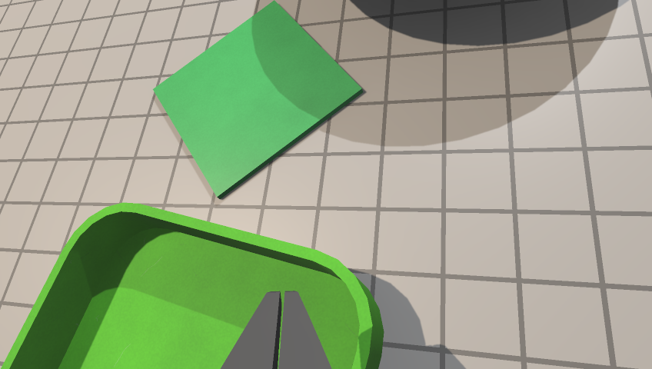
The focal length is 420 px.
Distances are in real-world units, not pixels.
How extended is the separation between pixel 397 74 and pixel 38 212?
17.5cm

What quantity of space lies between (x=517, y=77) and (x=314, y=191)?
0.088 metres

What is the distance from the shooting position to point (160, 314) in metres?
0.157

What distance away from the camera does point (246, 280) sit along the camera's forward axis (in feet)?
0.502

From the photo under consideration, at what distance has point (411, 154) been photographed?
159 millimetres

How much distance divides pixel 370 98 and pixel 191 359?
0.119 metres

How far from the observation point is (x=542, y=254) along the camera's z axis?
0.438 feet

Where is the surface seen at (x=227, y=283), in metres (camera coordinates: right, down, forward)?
(-0.036, 0.036, 0.155)

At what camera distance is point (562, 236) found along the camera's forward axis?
0.134 metres

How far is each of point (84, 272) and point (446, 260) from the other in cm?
13.4

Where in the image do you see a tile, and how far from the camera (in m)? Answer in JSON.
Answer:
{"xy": [254, 97], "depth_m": 0.187}

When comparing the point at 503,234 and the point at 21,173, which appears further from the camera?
the point at 21,173

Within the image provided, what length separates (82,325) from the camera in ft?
0.537

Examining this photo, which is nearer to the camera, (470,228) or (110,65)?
(470,228)

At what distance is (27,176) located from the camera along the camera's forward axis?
20.9 cm

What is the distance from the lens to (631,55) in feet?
0.497

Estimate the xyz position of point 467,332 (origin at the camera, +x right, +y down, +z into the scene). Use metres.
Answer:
(0.044, 0.046, 0.130)

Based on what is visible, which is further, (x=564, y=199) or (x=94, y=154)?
(x=94, y=154)
